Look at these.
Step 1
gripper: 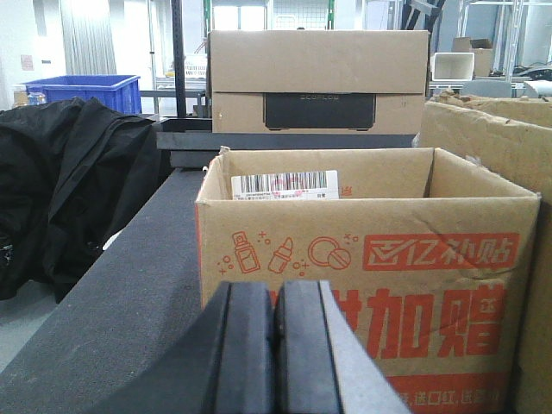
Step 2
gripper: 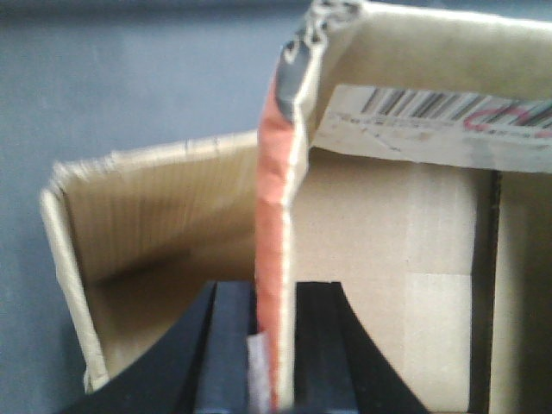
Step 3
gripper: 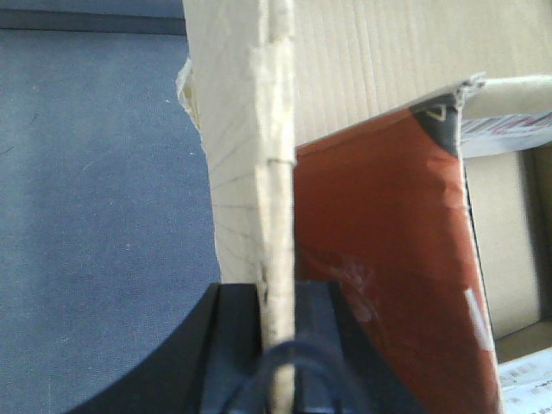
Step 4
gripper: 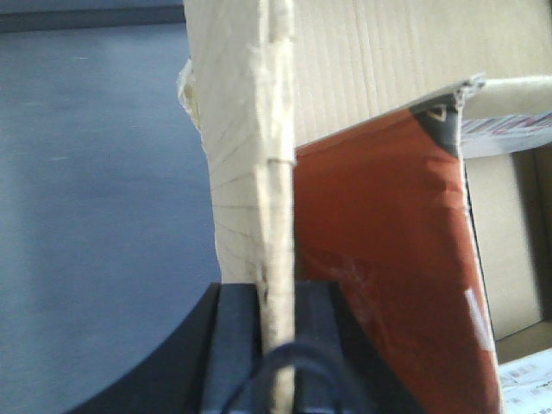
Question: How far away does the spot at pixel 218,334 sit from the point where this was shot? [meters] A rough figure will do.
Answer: ~0.09 m

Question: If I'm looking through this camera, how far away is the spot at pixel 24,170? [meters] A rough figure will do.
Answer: ~0.58 m

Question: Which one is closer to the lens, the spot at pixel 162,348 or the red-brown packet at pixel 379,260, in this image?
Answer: the spot at pixel 162,348

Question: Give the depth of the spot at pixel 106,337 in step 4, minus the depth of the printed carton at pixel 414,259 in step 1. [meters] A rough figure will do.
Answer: 0.28 m

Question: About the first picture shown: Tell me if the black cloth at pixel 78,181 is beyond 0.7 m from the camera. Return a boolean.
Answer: true

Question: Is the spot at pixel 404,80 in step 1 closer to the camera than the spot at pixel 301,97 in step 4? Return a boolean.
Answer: false

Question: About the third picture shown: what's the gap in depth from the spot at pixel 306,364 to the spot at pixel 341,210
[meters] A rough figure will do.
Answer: ~0.10 m

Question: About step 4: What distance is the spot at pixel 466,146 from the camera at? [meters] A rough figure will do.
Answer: ~0.24 m

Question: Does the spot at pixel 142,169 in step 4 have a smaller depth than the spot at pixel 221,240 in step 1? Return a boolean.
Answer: false

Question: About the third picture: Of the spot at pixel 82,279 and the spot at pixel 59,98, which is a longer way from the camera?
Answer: the spot at pixel 59,98

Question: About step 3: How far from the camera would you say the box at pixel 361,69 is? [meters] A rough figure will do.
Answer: ~0.28 m

